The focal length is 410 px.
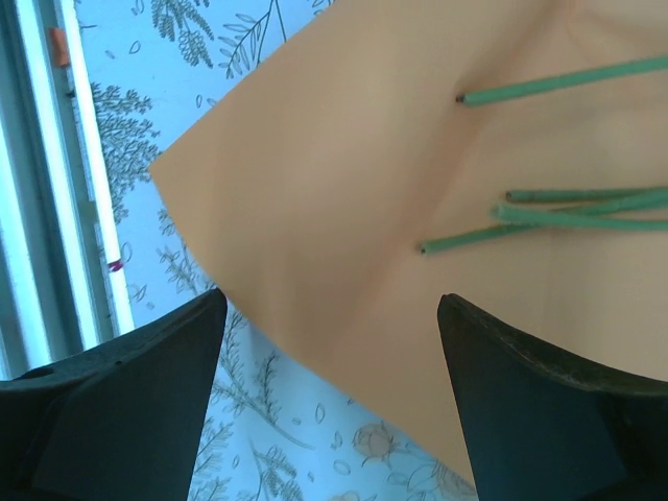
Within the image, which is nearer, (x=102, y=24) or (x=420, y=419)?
(x=102, y=24)

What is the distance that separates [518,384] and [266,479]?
0.498 feet

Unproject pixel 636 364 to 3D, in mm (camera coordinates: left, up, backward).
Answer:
(-156, -60, -211)

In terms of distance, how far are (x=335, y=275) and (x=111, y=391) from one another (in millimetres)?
113

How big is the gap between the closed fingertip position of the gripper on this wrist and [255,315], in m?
0.044

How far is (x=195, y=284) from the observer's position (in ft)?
0.572

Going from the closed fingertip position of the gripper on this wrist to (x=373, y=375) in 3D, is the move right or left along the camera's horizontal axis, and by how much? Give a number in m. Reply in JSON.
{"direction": "right", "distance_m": 0.019}

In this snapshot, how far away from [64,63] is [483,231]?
193mm

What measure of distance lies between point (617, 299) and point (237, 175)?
192mm

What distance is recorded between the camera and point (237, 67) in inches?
6.46

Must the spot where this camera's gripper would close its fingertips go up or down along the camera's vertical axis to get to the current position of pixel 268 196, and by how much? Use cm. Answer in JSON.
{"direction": "up", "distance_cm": 4.0}

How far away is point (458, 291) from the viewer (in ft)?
0.627

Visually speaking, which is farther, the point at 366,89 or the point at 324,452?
the point at 324,452

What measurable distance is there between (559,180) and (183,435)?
185mm

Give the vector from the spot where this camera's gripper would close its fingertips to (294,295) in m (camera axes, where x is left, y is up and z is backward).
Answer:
(0.016, -0.001, -0.027)

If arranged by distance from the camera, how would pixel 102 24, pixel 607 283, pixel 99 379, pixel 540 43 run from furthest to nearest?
pixel 607 283
pixel 540 43
pixel 102 24
pixel 99 379

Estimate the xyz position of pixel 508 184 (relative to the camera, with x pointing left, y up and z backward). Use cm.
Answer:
(-7.9, 3.0, -18.7)

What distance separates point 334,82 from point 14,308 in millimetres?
160

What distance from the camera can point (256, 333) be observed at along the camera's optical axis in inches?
7.14

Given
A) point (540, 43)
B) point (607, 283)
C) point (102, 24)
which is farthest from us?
point (607, 283)

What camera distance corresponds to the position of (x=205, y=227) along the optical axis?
0.166m

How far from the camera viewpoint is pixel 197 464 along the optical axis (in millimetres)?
186

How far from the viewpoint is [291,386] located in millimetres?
187

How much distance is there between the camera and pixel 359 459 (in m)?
0.197

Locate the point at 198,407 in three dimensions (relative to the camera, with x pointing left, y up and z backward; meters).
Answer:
(0.041, -0.047, -0.121)

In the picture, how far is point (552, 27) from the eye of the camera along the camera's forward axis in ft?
0.586

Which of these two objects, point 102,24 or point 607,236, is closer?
point 102,24
